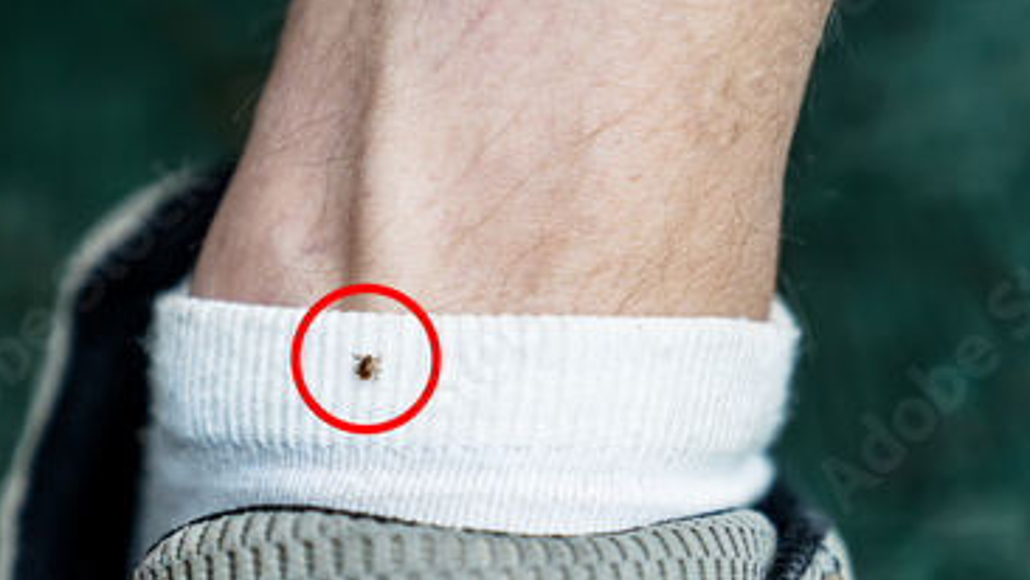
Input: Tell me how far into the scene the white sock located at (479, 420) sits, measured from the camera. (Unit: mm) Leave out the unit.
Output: 252
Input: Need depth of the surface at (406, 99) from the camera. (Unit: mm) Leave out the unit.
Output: 260
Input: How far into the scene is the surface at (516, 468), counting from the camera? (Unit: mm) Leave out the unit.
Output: 253
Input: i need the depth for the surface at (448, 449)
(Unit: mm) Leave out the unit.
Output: 252
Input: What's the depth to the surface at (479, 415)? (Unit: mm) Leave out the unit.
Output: 251
